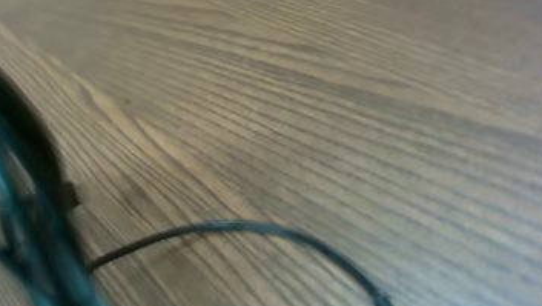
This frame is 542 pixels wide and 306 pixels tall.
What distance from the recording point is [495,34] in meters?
0.337

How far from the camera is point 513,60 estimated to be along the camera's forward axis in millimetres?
321

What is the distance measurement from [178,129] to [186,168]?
36 millimetres

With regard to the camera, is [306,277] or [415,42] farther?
[415,42]

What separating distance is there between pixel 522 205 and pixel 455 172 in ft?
0.114

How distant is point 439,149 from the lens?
293 mm

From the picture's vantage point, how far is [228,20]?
0.414 m

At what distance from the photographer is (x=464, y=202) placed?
271 millimetres

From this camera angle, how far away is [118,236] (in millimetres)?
305

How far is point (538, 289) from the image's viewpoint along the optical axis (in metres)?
0.238

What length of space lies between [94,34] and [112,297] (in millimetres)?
274

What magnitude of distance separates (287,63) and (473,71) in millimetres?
117

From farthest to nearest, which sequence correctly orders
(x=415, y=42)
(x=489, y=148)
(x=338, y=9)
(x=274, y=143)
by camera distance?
(x=338, y=9)
(x=415, y=42)
(x=274, y=143)
(x=489, y=148)

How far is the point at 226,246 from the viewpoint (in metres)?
0.284

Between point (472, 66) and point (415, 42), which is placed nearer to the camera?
point (472, 66)

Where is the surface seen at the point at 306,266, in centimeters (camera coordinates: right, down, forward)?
(1.8, 6.0, 26.7)

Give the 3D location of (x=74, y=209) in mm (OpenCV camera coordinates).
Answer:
(-135, 39, 326)

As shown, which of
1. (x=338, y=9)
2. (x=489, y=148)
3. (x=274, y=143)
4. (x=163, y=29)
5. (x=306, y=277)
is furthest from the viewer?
(x=163, y=29)

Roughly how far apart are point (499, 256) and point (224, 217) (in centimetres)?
14.1

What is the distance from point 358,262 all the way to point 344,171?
2.26 inches

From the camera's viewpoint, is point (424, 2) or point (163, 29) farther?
point (163, 29)

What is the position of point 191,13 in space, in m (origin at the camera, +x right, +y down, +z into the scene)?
(-0.071, -0.122, 0.434)

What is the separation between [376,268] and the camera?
25.9cm
